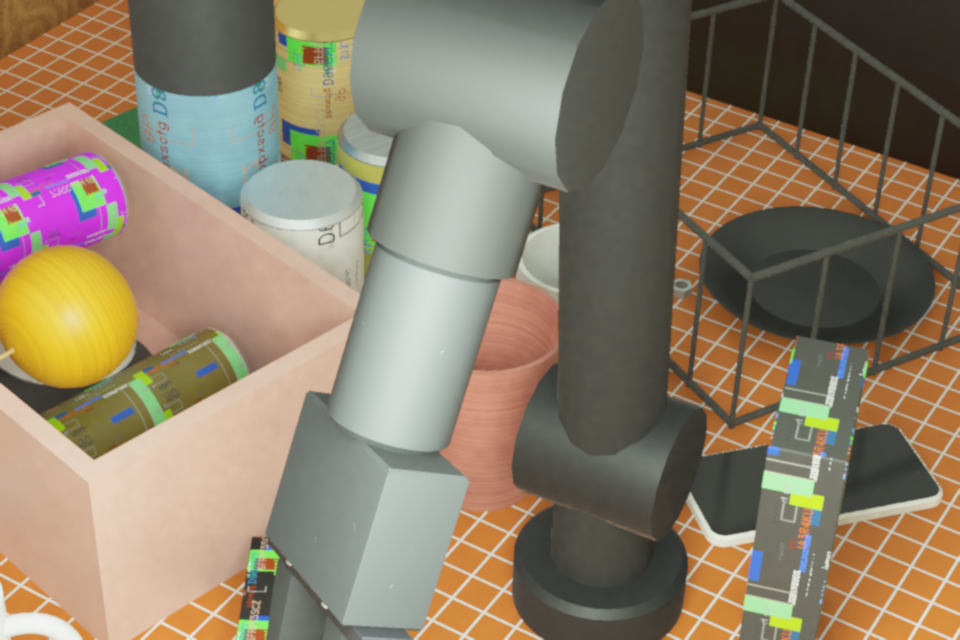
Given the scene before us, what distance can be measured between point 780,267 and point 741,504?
0.138m

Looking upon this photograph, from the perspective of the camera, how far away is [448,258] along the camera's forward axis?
664 mm

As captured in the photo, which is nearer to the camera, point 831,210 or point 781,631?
point 781,631

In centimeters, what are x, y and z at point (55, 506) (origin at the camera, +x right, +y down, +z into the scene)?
(-21.7, 9.5, 100.0)

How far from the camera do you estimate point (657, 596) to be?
3.359 ft

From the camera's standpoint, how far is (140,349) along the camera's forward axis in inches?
48.07

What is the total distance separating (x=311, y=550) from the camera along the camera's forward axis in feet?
2.326

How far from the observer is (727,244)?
131.6cm

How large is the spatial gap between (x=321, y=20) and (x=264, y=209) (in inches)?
9.15

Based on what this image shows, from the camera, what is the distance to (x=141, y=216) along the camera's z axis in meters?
1.206

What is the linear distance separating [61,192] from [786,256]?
48.9cm

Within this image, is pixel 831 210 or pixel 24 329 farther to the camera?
pixel 831 210

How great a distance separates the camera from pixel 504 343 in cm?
113.2

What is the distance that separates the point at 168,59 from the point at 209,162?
0.074 metres

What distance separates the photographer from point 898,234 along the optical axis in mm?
1164

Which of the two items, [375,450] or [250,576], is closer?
[375,450]

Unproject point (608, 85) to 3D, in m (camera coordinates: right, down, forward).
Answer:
(0.044, -0.080, 0.667)

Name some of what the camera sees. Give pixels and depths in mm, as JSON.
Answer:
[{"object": "nut", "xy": [682, 288], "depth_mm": 1297}, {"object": "box", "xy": [803, 490], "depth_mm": 920}]
